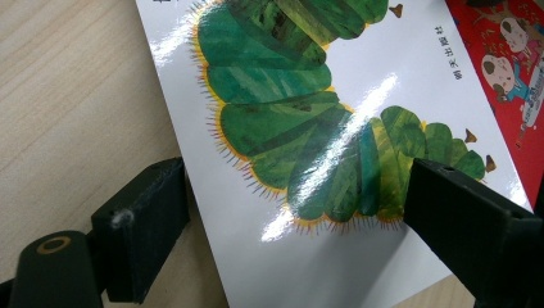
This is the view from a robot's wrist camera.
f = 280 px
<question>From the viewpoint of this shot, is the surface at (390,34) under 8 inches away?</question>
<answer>Yes</answer>
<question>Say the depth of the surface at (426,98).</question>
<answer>4.1 inches</answer>
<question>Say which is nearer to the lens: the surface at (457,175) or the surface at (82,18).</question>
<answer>The surface at (457,175)</answer>
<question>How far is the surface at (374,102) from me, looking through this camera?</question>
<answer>3.9 inches</answer>
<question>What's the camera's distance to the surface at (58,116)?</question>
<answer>3.8 inches</answer>
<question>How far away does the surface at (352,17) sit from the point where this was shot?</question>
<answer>4.0 inches</answer>
